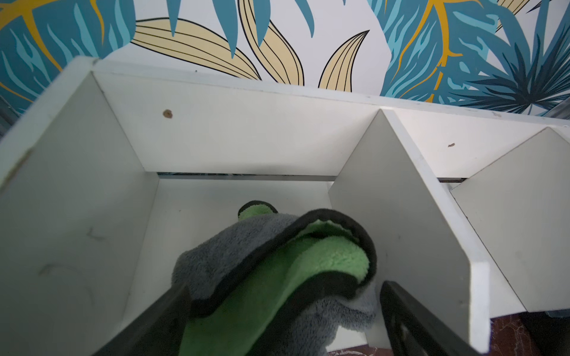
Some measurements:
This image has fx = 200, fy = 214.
Q1. In this image, which is closer: pixel (343, 201) or the side wall near (71, 246)?
a: pixel (343, 201)
b: the side wall near (71, 246)
A1. b

Q2. How far away from the viewer does pixel (96, 99) sit?
a: 16.5 inches
b: 4.3 inches
c: 8.5 inches
A2. b

Q3. What's the depth of pixel (436, 325) in this frame?
a: 2.6 inches
b: 5.5 inches
A3. a

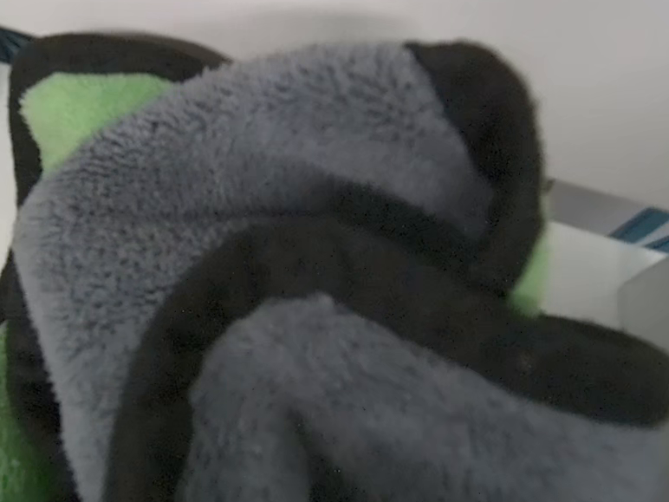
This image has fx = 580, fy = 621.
Q4. How far away from the viewer does pixel (318, 29) sit?
a: 2.3 inches
b: 4.3 inches
c: 14.6 inches
d: 7.9 inches
A4. b

Q5. What's the depth of pixel (467, 13) in this frame?
a: 1.0 inches
b: 4.1 inches
c: 2.0 inches
A5. b

